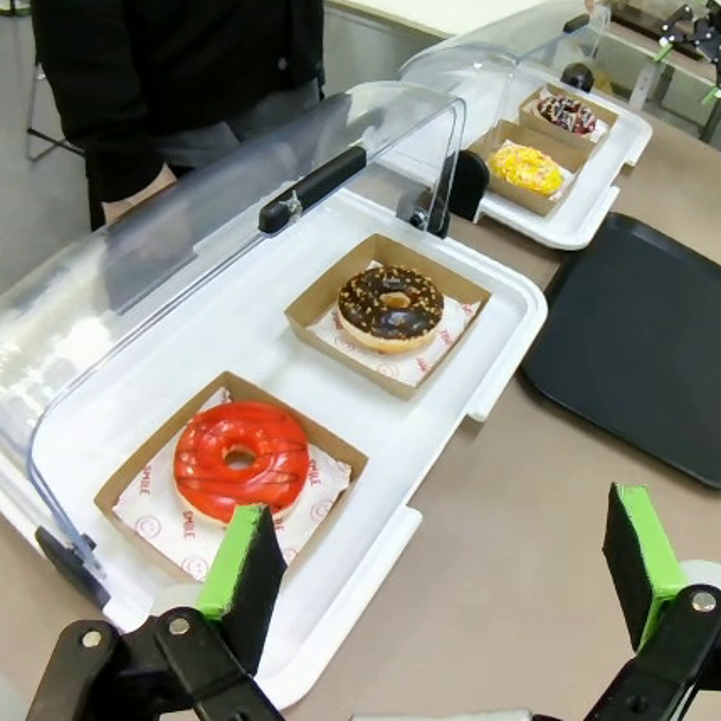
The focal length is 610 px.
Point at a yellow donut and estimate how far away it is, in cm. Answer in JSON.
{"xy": [526, 167], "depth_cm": 72.3}
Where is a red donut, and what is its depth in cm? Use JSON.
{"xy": [268, 473], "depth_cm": 38.6}
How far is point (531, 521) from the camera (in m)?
0.445
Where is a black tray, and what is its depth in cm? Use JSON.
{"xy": [652, 347], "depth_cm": 59.9}
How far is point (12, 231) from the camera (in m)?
1.598
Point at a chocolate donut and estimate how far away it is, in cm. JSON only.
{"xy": [392, 308], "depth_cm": 52.5}
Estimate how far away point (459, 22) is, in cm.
123.0
